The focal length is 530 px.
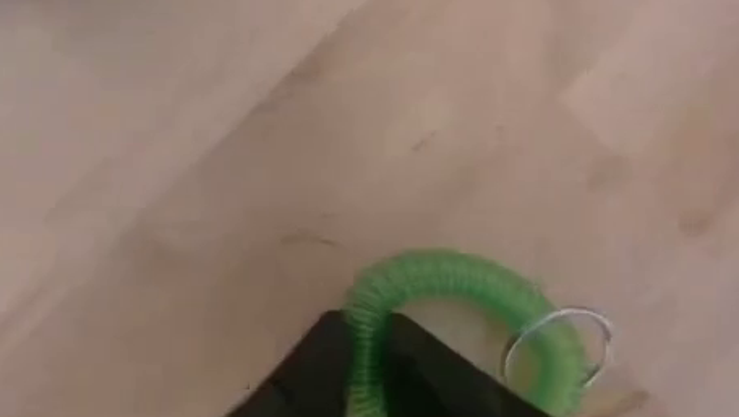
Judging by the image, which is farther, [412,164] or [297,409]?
[412,164]

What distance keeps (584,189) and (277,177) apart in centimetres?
6.6

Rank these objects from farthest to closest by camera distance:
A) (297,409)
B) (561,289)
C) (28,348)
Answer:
(561,289) → (28,348) → (297,409)

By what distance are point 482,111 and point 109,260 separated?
8.3 cm

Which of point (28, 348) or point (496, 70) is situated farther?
point (496, 70)

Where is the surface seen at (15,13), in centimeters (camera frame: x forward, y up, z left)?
(10.1, 3.9, 7.0)

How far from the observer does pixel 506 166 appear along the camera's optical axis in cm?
11.6

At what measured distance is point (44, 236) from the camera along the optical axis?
0.10 m

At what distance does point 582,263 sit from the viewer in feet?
0.39

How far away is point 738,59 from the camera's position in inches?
5.06

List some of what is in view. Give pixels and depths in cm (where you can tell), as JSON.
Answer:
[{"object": "green coil", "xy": [367, 313], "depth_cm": 10.4}, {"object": "small metal ring", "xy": [563, 346]}]

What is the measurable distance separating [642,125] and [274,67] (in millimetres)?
82

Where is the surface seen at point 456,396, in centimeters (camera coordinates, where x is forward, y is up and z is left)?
(6.9, -2.5, -1.1)

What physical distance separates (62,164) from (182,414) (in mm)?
55

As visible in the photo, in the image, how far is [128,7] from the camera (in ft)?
0.34

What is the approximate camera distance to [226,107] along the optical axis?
4.19 inches

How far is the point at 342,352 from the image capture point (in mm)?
85

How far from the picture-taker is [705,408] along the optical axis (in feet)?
0.39
